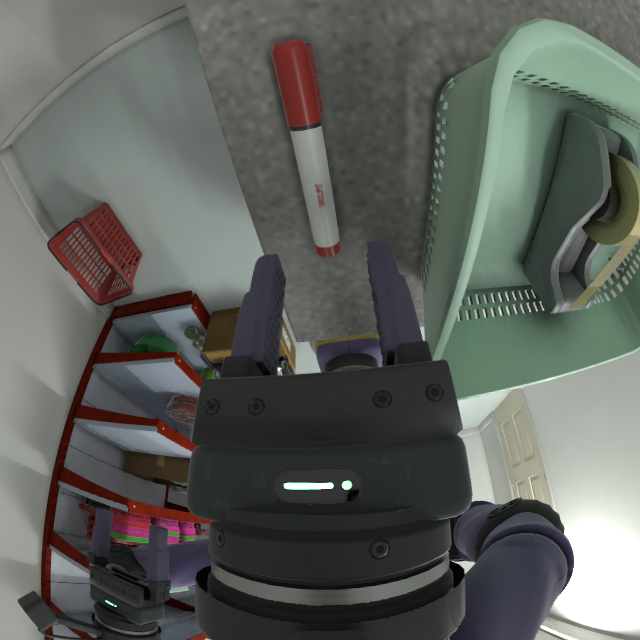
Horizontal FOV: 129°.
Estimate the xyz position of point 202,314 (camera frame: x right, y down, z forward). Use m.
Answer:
(-0.623, -0.029, 1.422)

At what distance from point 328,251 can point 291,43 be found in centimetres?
12.9

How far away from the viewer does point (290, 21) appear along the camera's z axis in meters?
0.09

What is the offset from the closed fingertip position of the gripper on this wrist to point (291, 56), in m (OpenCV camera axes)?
(-0.015, -0.095, -0.036)

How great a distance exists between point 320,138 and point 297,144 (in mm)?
13

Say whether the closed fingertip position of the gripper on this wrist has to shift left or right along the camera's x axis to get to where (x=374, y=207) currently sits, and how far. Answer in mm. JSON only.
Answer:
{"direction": "right", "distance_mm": 34}

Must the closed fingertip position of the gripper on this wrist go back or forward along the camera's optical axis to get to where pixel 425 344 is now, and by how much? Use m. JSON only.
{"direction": "back", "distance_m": 0.046}

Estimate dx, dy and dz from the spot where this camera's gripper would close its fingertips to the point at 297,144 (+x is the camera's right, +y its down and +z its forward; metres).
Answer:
(-0.014, -0.066, 0.003)

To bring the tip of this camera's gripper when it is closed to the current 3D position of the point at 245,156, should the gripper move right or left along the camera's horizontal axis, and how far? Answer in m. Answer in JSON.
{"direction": "left", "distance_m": 0.046}

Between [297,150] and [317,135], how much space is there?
1.4 centimetres

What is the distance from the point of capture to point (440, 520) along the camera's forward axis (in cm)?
4.9

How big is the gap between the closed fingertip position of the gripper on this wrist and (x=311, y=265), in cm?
8.8

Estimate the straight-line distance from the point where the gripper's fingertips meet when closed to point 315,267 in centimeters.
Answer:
8.9

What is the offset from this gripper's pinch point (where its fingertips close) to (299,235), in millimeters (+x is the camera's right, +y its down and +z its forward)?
(-16, -32, 65)

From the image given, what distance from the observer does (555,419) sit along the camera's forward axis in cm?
178.4

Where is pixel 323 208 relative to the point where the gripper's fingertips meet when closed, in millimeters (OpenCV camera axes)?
(0, -39, 32)

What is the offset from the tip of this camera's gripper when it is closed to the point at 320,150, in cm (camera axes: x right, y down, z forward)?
(-0.2, -6.3, 0.6)

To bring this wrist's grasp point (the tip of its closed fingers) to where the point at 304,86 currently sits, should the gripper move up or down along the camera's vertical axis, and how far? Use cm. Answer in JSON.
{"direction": "up", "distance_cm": 8.5}

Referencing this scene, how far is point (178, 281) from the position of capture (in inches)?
52.59

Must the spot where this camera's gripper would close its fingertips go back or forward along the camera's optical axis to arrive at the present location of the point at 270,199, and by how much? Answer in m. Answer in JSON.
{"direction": "forward", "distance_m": 0.043}
